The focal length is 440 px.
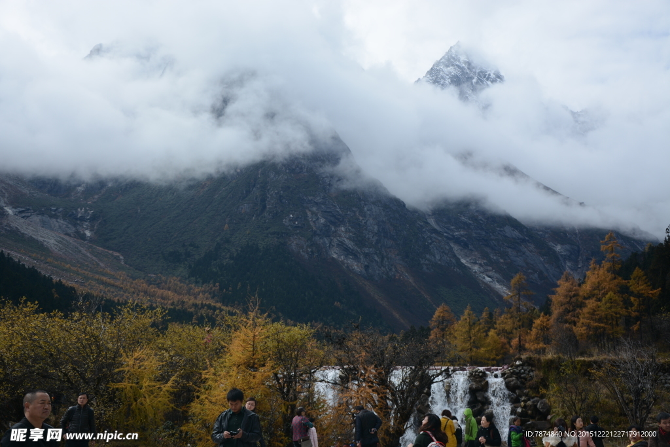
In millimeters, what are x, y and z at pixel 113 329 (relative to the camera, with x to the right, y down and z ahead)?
(-16004, 7659, 31578)

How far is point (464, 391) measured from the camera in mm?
49031

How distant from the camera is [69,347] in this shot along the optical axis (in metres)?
28.7

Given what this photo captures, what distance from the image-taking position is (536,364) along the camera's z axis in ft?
145

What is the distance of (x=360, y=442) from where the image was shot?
13.9 m

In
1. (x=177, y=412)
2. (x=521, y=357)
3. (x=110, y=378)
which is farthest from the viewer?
(x=521, y=357)

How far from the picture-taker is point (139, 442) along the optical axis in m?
27.0

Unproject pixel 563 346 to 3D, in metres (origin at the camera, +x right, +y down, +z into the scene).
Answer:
(29.17, 15.69, 55.75)

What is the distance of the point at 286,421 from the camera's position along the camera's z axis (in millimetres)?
28141

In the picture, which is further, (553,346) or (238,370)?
(553,346)

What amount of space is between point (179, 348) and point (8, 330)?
13282 millimetres

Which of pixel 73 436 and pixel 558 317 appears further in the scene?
pixel 558 317

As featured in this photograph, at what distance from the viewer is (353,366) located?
31141 millimetres

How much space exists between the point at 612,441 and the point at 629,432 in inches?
932

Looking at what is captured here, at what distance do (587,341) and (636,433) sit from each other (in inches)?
2523

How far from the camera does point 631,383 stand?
24.4m

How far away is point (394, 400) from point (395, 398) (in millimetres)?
293

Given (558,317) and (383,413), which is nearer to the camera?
(383,413)

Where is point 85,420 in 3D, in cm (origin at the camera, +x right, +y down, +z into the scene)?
(-734, 579, 1284)

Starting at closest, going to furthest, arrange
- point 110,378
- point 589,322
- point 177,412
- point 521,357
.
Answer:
point 110,378, point 177,412, point 521,357, point 589,322

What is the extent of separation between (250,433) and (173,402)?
29.3 m

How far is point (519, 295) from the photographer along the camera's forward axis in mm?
72750

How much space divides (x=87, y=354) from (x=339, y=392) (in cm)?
1769
